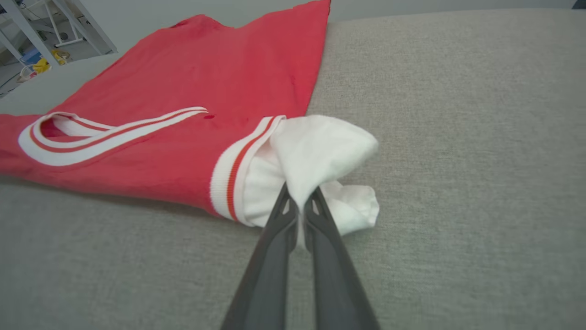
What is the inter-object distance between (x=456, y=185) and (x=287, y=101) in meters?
0.14

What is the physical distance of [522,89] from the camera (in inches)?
6.75

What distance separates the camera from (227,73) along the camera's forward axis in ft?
0.79

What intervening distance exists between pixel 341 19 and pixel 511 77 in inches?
16.00

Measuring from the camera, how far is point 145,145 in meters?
0.17

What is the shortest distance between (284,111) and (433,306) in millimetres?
159

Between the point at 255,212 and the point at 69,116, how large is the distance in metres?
0.25

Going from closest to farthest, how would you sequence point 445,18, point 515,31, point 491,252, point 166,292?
point 491,252, point 166,292, point 515,31, point 445,18

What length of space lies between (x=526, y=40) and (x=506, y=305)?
0.26 metres

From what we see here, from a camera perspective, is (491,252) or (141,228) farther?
(141,228)

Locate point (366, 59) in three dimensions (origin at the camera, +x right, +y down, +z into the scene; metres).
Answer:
(0.075, -0.105, 0.226)

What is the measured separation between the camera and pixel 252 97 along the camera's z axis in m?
0.21

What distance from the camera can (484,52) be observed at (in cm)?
20.7

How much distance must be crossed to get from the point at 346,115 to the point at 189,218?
0.14m

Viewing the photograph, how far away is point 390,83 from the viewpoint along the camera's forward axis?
199 mm

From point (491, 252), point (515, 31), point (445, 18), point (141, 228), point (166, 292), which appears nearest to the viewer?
point (491, 252)

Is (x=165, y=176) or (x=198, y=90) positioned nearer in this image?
(x=165, y=176)

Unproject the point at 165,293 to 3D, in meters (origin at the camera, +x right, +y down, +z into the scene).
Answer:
(-0.077, 0.079, 0.134)

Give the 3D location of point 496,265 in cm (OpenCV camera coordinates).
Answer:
(10.4, 5.2, 11.0)

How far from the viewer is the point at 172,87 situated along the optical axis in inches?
9.82

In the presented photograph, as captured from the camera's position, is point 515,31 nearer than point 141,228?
No

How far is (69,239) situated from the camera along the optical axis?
170mm

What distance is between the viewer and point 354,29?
0.918 feet
